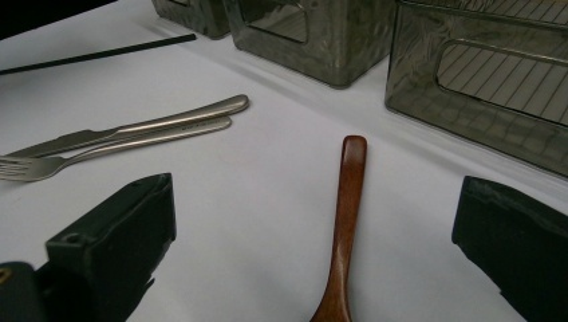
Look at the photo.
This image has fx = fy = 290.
Does point (418,286) or the brown wooden spoon at (347,215) sit farther from the camera?
Answer: brown wooden spoon at (347,215)
Range to point (190,52)? Use centimetres. Number only.
Answer: 32.5
Find the distance between point (407,173) and the camera. Use centimetres. Number only.
Answer: 17.4
